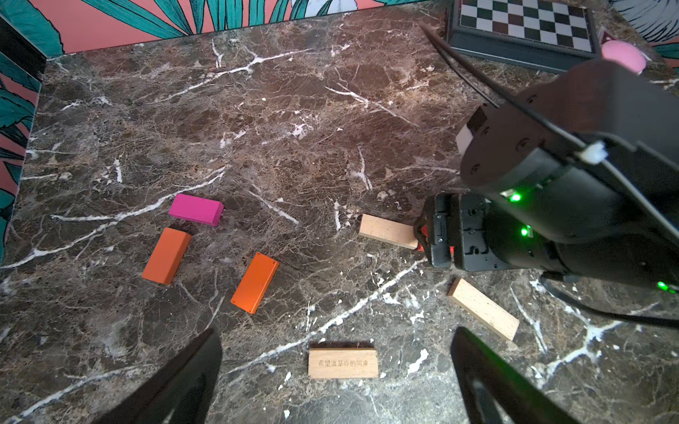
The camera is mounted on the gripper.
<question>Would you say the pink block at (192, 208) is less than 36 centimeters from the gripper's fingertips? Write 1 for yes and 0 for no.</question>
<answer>1</answer>
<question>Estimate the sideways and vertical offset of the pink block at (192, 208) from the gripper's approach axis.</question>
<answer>left: 18.3 centimeters, then down: 5.4 centimeters</answer>
